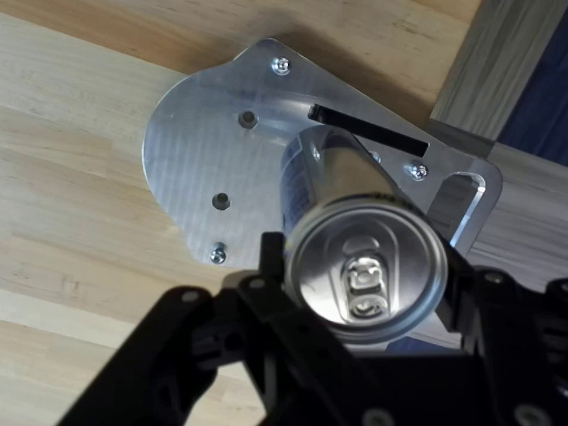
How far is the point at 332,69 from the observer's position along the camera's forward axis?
33.3 cm

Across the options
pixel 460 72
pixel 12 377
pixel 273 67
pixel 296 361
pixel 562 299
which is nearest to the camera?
pixel 296 361

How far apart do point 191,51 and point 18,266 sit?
0.25 meters

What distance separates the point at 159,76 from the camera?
0.33 m

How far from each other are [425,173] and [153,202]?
22.5cm

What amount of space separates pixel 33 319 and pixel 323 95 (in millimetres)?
337

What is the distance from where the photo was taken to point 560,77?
105.4cm

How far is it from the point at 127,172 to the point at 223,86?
11.2cm

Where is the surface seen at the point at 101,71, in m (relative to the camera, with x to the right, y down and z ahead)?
(-0.140, -0.108, 0.326)

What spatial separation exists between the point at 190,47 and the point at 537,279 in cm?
128.1

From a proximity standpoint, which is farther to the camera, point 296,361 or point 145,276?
point 145,276

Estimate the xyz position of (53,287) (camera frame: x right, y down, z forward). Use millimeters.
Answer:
(-212, 68, 391)

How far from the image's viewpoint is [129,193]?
0.36 metres

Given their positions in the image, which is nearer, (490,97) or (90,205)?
(90,205)

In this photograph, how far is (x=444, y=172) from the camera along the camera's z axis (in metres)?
0.35

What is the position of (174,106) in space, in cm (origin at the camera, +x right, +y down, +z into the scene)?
(-8.2, -7.9, 31.9)

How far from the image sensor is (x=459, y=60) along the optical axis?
1.03m

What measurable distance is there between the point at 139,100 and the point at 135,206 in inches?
3.55

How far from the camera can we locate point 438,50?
332 millimetres

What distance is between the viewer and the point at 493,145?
1.11m

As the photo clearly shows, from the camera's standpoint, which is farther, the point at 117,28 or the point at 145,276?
the point at 145,276

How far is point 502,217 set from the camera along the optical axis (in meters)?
1.19

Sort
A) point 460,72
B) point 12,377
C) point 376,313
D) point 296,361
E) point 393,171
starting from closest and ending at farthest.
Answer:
point 296,361, point 376,313, point 393,171, point 12,377, point 460,72
